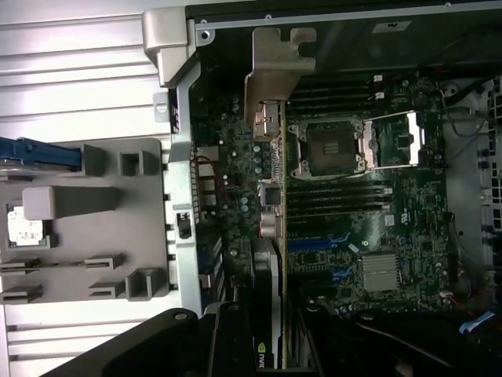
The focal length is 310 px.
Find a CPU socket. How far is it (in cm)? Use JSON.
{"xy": [333, 149], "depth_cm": 38.3}
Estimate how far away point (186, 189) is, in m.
0.24
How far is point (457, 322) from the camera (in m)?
0.38
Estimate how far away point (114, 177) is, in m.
0.40
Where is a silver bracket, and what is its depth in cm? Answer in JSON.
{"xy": [169, 46], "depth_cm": 23.7}
